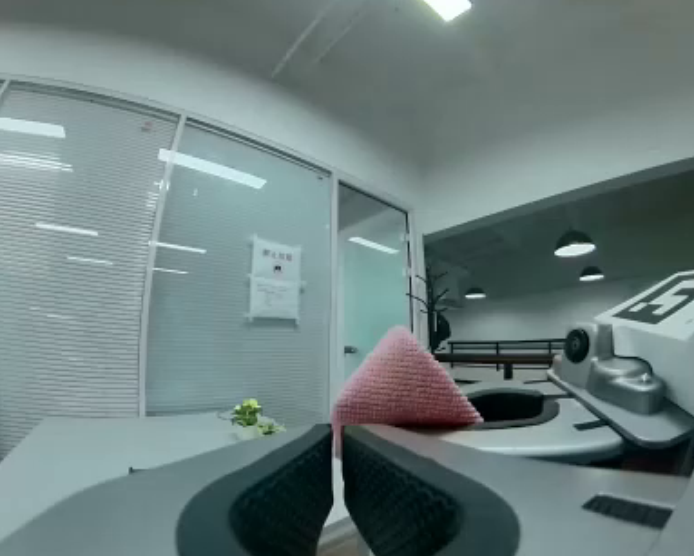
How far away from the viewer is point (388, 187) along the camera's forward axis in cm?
234.1

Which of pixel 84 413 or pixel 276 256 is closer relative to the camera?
pixel 84 413

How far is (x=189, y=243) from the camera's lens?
1233 mm

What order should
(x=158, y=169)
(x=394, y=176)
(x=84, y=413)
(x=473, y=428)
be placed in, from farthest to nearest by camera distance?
(x=394, y=176)
(x=158, y=169)
(x=84, y=413)
(x=473, y=428)

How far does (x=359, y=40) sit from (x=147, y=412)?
2.90 meters

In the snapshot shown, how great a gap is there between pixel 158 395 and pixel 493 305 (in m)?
4.28

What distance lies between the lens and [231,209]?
4.599ft

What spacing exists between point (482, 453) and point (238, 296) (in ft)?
4.69

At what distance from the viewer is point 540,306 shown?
348.7 cm

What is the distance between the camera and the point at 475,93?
7.510ft

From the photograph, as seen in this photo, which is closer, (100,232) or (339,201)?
(100,232)

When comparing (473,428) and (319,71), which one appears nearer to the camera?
(473,428)

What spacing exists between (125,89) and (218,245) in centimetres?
103.4

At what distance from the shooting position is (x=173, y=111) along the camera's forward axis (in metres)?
1.21

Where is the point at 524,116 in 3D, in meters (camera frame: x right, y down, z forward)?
(1.521, -1.383, 1.957)

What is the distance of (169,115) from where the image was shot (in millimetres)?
1216

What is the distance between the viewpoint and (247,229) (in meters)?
1.45

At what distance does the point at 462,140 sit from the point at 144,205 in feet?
8.64

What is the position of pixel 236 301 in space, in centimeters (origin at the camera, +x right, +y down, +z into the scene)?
(-57.4, 12.0, 135.0)

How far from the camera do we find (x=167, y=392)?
1054 mm

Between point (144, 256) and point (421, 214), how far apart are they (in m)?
2.30

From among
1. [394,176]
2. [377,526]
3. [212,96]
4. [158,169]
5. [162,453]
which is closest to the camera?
[377,526]

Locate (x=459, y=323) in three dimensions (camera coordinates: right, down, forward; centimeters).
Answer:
(186.5, 73.6, 434.0)
